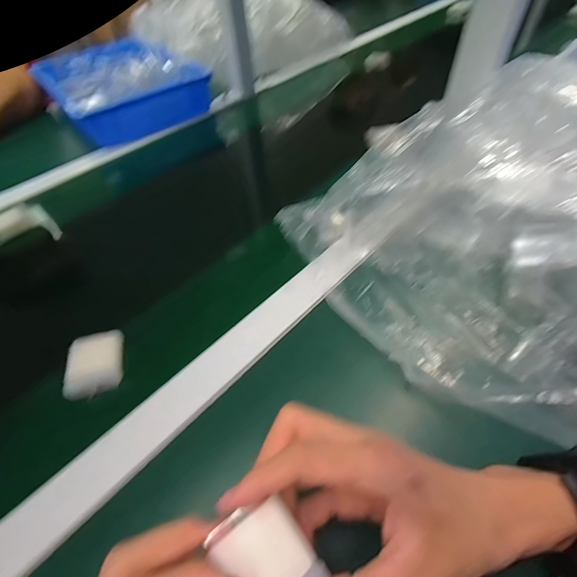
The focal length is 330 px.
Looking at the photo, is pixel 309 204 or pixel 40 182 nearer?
pixel 309 204

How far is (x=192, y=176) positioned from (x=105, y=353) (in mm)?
436

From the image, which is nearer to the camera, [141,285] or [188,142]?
[141,285]

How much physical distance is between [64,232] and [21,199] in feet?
0.216

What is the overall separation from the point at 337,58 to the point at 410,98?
51.7 cm

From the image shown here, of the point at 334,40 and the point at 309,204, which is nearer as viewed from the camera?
the point at 309,204

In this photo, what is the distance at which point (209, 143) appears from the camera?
64.5 cm

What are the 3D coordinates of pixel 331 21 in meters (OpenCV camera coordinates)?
(0.095, -0.592, 0.736)

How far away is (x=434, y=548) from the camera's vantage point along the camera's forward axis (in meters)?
0.155

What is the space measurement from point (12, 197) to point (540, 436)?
26.04 inches

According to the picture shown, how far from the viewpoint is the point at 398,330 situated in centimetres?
30.7

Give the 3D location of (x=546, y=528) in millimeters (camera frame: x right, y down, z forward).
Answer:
(131, 122, 168)

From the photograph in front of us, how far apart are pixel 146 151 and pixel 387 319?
50.4cm

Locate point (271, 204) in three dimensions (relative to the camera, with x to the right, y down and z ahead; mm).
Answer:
(-42, -205, 810)

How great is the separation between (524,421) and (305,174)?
1.444m

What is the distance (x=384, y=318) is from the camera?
1.034ft

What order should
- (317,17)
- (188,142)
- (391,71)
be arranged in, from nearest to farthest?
(188,142)
(317,17)
(391,71)

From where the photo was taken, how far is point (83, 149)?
742 millimetres

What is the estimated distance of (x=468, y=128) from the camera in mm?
311

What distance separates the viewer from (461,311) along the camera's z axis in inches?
12.75

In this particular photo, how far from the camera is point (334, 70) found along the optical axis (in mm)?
797

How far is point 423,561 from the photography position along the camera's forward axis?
15.3cm

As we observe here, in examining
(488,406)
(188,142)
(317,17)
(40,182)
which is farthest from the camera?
(317,17)
